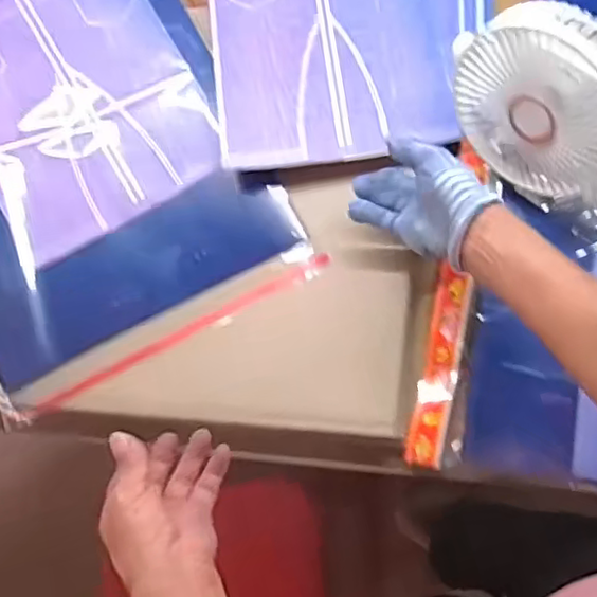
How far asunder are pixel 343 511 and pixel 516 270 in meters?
0.603

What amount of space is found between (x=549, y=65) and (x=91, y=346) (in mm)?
447

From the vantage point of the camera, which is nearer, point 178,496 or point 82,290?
point 178,496

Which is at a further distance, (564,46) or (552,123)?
(552,123)

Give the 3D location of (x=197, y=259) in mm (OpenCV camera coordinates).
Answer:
(-84, -36, 632)

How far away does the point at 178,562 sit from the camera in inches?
17.90

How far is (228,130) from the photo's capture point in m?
0.619

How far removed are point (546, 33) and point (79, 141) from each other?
17.02 inches

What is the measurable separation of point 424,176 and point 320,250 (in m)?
0.150

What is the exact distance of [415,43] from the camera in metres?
0.628

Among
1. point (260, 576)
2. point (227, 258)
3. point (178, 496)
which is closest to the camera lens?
point (178, 496)

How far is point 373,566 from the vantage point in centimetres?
102.1

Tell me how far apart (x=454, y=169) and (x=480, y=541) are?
0.908m

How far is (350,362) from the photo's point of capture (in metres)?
0.581

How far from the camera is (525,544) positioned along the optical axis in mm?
1138

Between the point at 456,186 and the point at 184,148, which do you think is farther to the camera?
the point at 184,148

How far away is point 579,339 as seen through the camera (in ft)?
1.281

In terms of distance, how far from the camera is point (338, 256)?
0.601 m

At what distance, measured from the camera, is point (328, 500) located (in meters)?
0.909

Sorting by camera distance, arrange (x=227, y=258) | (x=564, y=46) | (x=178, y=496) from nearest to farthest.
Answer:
(x=564, y=46) → (x=178, y=496) → (x=227, y=258)

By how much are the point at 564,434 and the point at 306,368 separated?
8.99 inches

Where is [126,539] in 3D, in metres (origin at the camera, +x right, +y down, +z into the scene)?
(-0.103, 0.152, 0.464)

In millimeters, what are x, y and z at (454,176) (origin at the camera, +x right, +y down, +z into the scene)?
(114, -88, 467)
